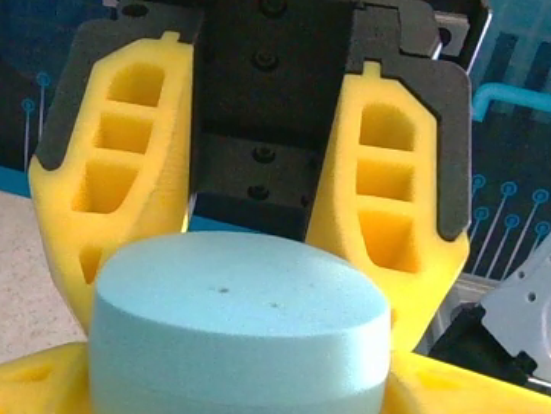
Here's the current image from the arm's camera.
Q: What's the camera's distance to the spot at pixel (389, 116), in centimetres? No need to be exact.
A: Roughly 12 centimetres.
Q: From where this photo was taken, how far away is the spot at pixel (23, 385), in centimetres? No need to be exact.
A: Approximately 7 centimetres.
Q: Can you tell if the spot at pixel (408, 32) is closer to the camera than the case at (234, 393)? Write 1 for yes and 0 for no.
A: 0
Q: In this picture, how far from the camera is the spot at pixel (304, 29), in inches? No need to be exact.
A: Close to 6 inches.
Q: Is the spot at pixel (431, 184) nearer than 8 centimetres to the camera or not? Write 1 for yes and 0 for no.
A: 0
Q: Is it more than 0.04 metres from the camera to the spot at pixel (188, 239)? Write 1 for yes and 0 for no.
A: 1
